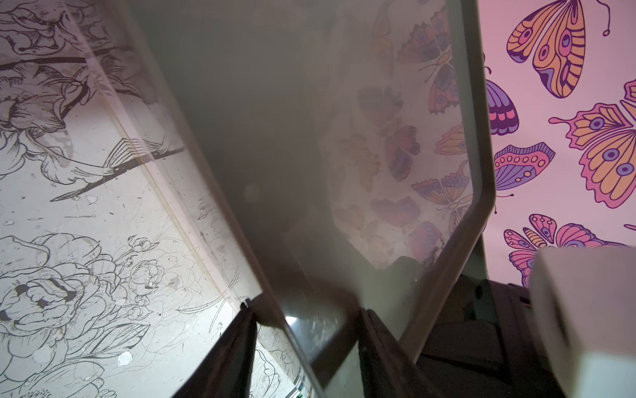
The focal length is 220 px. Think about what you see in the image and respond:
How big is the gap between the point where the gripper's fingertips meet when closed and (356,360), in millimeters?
34

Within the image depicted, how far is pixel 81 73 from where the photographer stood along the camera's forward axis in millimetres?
186

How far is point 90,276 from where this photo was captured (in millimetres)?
193

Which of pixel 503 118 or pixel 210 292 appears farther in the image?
pixel 503 118

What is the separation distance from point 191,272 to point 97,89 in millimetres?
179

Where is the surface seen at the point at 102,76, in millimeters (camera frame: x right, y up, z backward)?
(-178, 96, -194)

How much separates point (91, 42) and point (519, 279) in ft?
2.964

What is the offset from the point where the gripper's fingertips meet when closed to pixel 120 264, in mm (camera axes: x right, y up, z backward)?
(-172, -10, -110)

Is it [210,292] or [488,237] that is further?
[488,237]

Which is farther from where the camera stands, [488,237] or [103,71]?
[488,237]

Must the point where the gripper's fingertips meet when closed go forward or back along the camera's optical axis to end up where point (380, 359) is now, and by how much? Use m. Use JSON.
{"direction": "back", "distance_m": 0.022}

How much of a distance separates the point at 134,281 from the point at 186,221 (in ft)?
0.219

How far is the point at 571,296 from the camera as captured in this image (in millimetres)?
57

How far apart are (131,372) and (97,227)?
13.5 centimetres

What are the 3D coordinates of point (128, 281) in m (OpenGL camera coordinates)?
(-0.168, -0.076, -0.209)

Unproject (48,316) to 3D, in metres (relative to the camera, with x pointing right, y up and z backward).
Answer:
(-0.209, -0.092, -0.179)

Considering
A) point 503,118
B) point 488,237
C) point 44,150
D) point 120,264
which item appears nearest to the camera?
point 44,150

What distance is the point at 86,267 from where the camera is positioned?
19.2 cm

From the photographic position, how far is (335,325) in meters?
0.102

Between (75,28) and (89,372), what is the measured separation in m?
0.275

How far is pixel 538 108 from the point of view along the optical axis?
47.2cm

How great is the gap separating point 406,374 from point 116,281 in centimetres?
24.8

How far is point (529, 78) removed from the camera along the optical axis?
470 mm

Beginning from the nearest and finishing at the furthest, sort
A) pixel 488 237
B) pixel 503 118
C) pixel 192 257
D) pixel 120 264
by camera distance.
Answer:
pixel 120 264 → pixel 192 257 → pixel 503 118 → pixel 488 237

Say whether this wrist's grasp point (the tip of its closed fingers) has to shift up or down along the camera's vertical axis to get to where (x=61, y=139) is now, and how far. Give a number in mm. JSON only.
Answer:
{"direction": "up", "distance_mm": 93}

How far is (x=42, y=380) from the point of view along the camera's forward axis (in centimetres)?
17.8

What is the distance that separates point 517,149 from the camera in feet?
1.693
